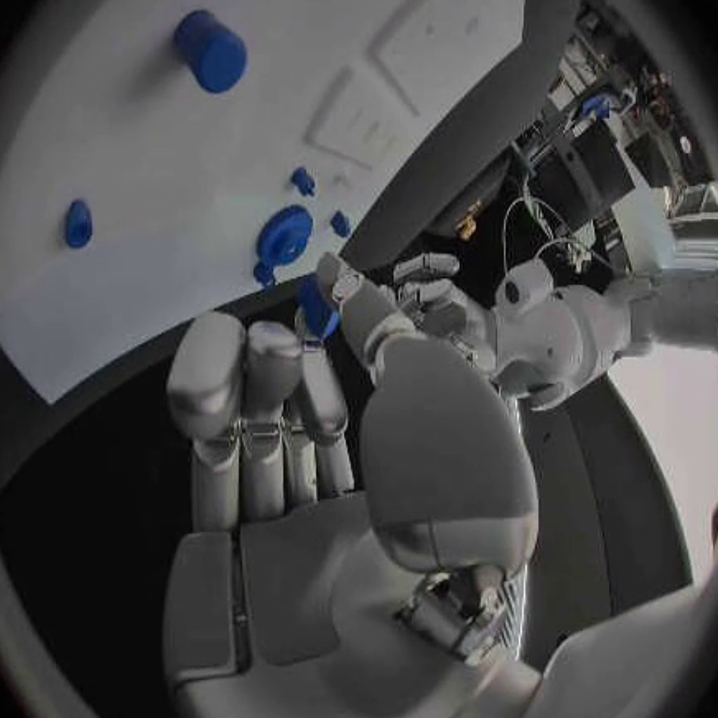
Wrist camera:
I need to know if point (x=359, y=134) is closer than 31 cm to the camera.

yes

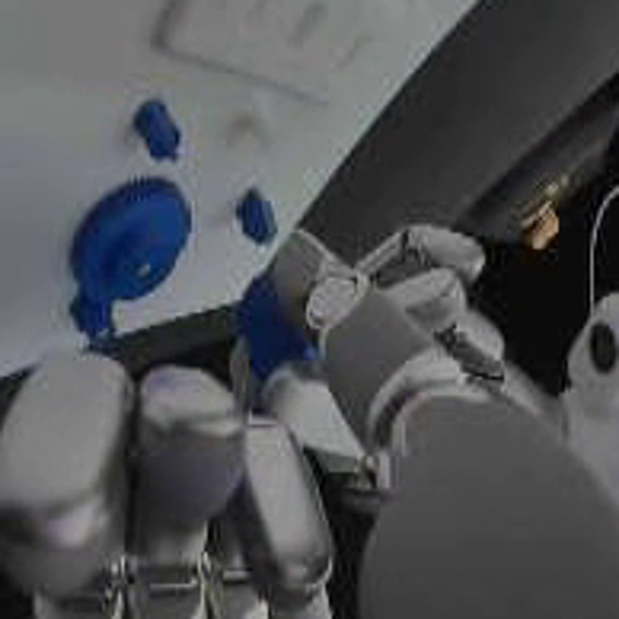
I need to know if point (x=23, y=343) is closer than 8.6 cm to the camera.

no

